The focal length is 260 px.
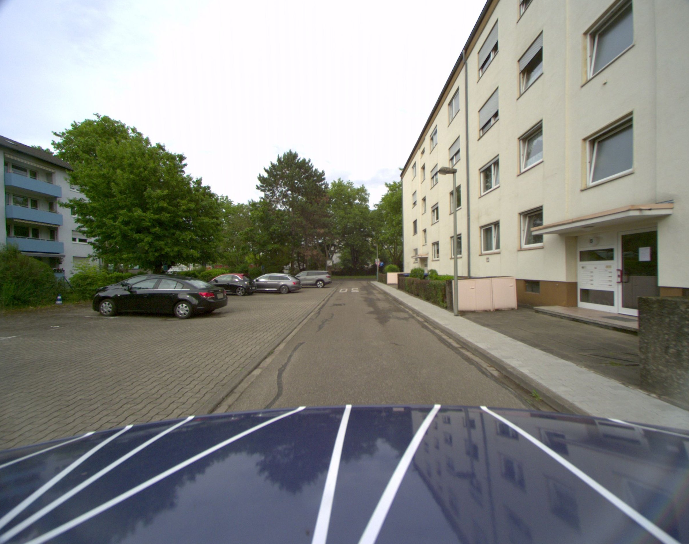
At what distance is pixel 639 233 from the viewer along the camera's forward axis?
5746mm

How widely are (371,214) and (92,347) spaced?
153ft

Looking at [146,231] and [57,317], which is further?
[146,231]

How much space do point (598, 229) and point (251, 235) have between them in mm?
26836

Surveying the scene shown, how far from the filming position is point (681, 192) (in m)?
4.75

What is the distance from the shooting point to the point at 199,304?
30.2 feet

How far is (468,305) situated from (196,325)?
29.1 feet

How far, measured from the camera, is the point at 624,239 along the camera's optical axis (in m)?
6.08

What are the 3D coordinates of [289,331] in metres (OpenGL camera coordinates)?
(-1.55, -1.68, -7.44)

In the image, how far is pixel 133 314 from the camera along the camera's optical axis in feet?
30.6

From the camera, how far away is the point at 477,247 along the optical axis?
1271 centimetres

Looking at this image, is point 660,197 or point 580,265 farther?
point 580,265

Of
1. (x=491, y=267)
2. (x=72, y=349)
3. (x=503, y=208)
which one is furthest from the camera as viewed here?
(x=491, y=267)

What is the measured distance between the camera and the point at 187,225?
1802cm

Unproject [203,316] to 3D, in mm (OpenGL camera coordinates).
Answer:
(-5700, -1787, -10690)

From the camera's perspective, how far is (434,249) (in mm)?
20110

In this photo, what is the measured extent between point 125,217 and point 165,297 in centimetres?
873

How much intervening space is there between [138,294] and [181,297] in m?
1.56

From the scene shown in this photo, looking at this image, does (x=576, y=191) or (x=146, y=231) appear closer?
(x=576, y=191)

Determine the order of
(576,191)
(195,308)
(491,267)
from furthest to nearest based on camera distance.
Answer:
(491,267), (195,308), (576,191)

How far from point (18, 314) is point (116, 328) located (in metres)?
5.54

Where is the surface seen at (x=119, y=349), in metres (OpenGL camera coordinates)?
(-5.16, -1.77, -6.11)

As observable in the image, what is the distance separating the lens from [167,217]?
1585 cm
